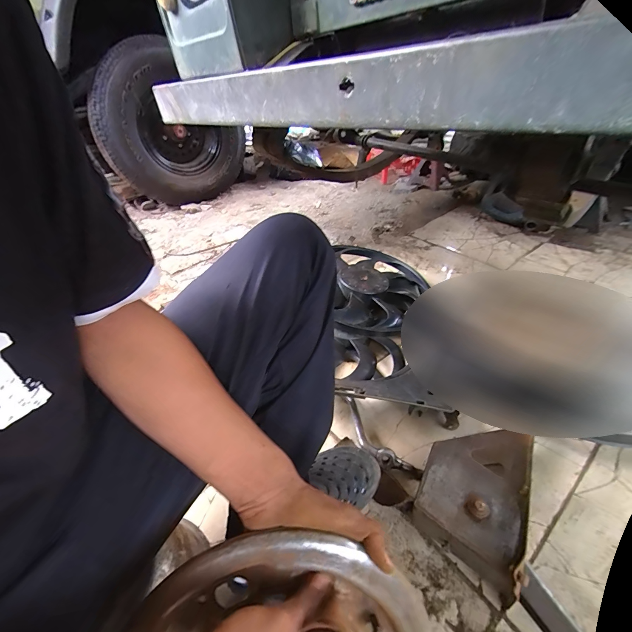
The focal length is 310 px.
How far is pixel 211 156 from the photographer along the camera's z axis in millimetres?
1527

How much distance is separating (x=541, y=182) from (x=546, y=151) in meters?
0.046

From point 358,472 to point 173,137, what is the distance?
5.426 ft

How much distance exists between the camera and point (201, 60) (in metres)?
0.826

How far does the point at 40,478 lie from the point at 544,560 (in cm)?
59.4

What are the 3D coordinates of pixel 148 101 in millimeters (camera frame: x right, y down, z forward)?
(-710, -910, 1300)

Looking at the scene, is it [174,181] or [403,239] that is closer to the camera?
[403,239]

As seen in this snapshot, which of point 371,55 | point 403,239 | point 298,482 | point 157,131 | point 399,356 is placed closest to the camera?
point 298,482

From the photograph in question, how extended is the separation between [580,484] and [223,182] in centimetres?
179.5

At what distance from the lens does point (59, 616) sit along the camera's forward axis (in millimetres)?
220

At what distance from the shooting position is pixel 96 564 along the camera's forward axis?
247mm

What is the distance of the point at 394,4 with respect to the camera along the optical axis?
593mm

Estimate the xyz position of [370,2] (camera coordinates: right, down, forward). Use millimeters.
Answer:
(113, -652, 637)

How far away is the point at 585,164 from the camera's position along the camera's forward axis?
37.3cm

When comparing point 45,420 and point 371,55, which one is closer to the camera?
point 45,420

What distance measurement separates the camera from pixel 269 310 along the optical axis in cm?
36.4

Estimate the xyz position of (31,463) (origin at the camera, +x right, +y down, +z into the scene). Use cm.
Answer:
(-19.3, 10.0, 20.8)

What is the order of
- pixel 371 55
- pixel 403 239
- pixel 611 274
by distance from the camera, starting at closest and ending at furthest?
pixel 371 55 < pixel 611 274 < pixel 403 239

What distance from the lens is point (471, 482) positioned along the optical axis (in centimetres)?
44.9

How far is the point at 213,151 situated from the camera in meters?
1.505

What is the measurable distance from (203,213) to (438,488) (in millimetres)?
1555

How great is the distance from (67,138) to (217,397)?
0.235 meters

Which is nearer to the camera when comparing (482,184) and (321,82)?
(321,82)
